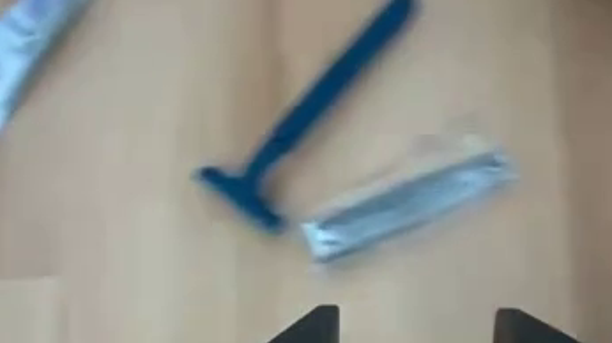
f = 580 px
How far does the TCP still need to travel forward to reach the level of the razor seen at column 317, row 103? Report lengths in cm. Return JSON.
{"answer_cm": 12.5}

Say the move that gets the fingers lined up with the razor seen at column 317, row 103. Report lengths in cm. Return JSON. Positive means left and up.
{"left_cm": 3.2, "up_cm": 2.4}

